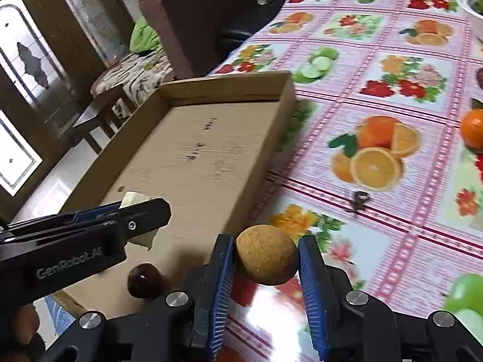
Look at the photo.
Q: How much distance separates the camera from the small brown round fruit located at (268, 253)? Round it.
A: Around 11 cm.
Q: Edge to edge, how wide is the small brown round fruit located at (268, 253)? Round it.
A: Around 2 cm.
